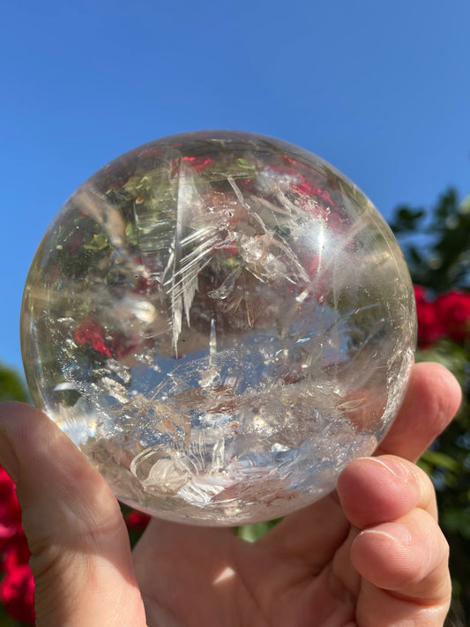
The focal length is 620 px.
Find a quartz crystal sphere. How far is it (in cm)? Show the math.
Location: (220, 326)
Endpoints: (103, 167), (333, 488)
Size in pixels = √((333 - 103)² + (488 - 167)²) = 395 px
Physical size ≈ 9.5 cm
Distance = focal length × physical size / size in pixels = 620 × 9.5 / 395 = 14.9 cm
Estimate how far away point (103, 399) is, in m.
0.147
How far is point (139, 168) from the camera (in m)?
0.160
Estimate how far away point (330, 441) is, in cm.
15.4
